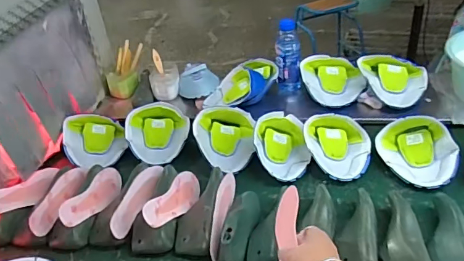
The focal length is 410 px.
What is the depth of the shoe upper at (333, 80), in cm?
116.5
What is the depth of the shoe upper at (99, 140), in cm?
110.6
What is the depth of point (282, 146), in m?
0.95
